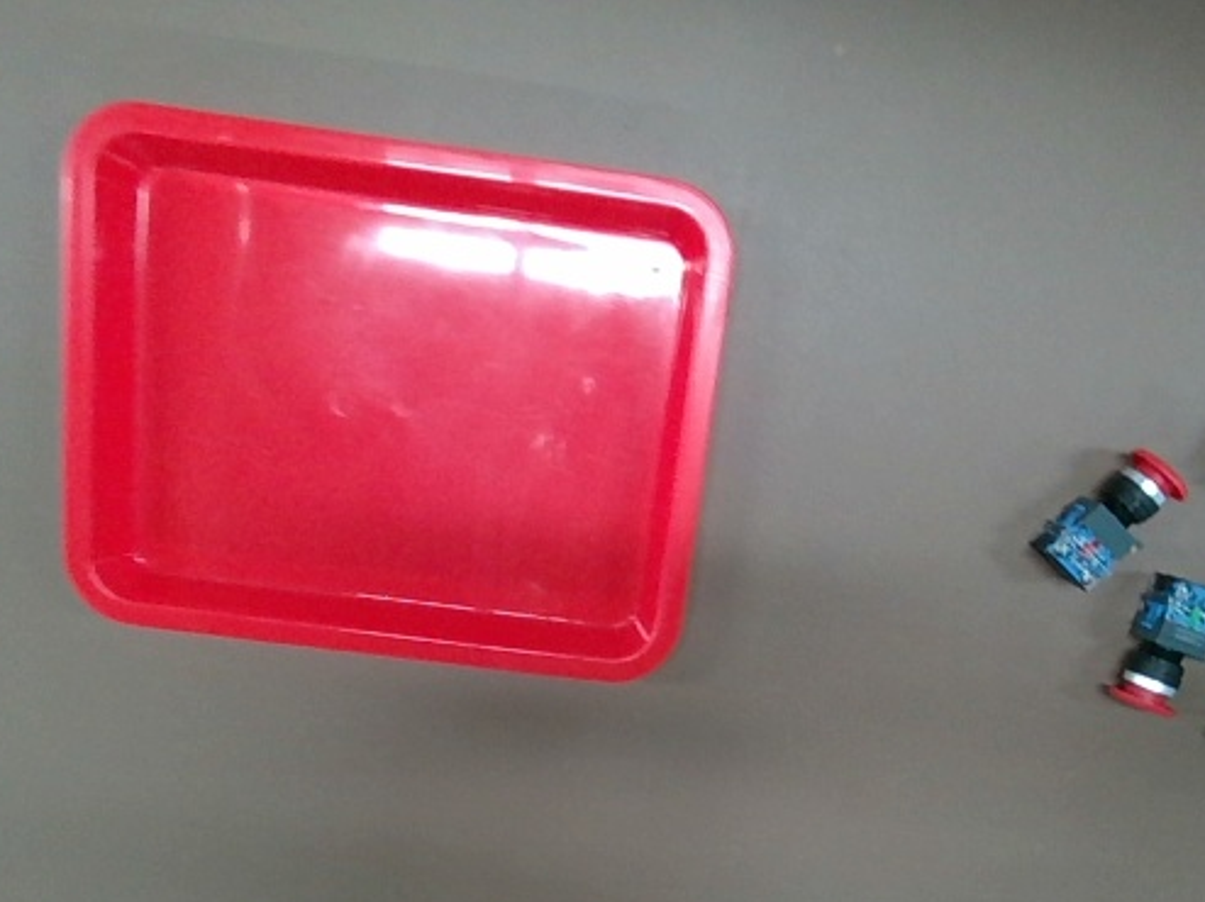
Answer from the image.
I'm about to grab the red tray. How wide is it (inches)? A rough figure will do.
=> 13 inches
